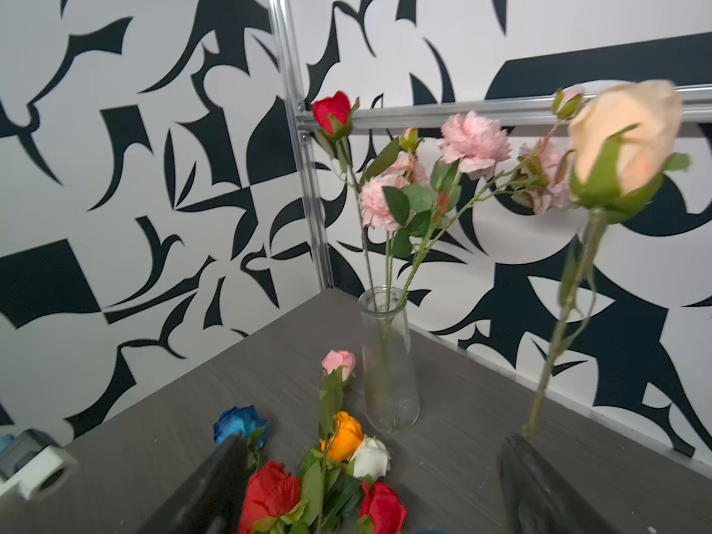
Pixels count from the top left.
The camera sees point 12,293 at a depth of 57 cm.
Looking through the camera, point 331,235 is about 90 cm away.
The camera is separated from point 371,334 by 48 cm.
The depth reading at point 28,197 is 55 cm.
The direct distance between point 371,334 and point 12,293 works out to 57 cm.
